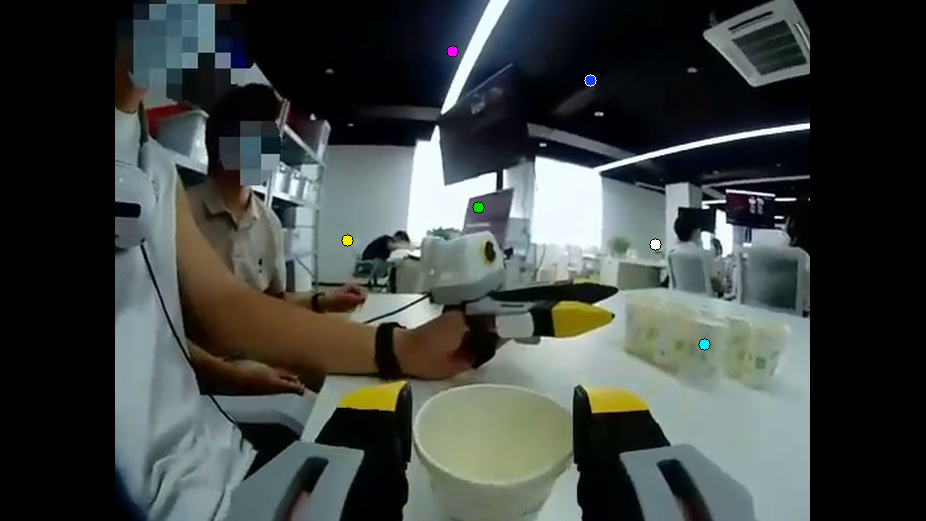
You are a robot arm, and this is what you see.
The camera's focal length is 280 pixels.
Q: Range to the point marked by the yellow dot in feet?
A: 15
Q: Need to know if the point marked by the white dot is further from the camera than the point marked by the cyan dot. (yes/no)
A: Yes.
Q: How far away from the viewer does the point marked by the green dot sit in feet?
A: 4
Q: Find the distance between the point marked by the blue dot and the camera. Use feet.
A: 8
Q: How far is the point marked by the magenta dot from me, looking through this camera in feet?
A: 8
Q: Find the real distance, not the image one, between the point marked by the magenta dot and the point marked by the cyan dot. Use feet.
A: 10
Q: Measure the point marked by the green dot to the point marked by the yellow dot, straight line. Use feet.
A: 13
